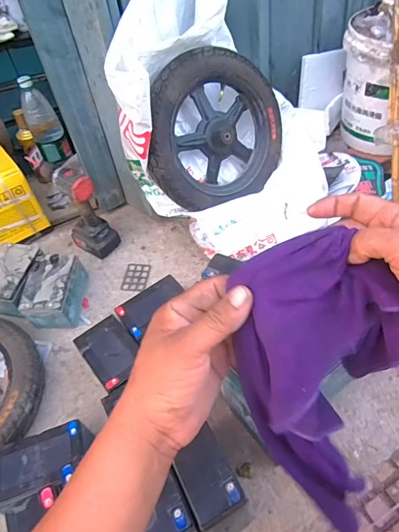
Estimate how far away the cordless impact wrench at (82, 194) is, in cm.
100.2
